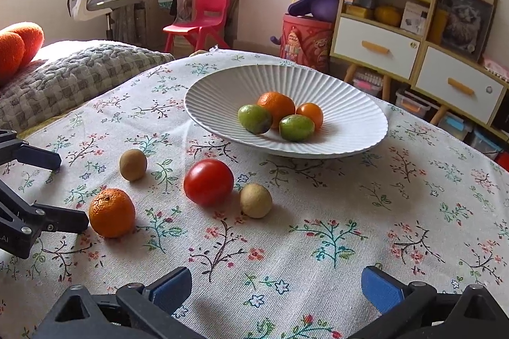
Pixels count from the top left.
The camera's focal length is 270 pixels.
If this photo were turned upside down, which would then appear lower in it: the green fruit seen at column 253, row 117 or the orange seen at column 112, row 211?
Options: the green fruit | the orange
Answer: the green fruit
Scanning the photo from the right edge inward, does the red tomato seen at column 209, row 180 show up earlier than the orange seen at column 112, row 211?
Options: no | yes
Answer: yes
Which horizontal direction in the camera image points from the red tomato seen at column 209, row 180 toward the orange seen at column 112, row 211: left or right?
Options: left | right
Answer: left
If pixel size alone were used to judge real size, would that method underestimate or overestimate the orange seen at column 112, row 211 relative to the green fruit seen at column 253, row 117?
Options: underestimate | overestimate
Answer: overestimate
